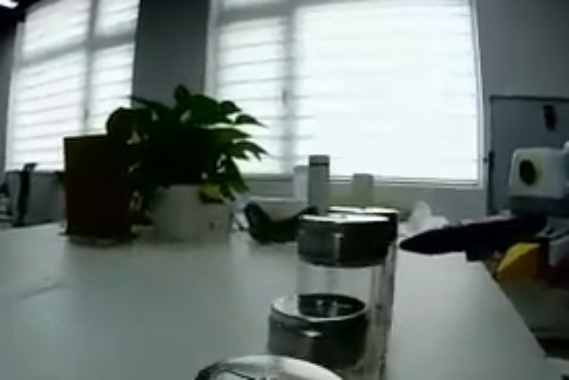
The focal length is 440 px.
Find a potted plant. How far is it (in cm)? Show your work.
Pixel: (186, 147)
Edge pixels: (173, 105), (228, 229)
Size in pixels = √((228 - 173)² + (229 - 105)²) = 136 px
Physical size ≈ 32.7 cm
Depth = focal length · physical size / size in pixels = 440 · 32.7 / 136 = 105.8 cm
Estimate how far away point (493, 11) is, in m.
2.022
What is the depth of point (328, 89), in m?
2.485
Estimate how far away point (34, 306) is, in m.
0.432
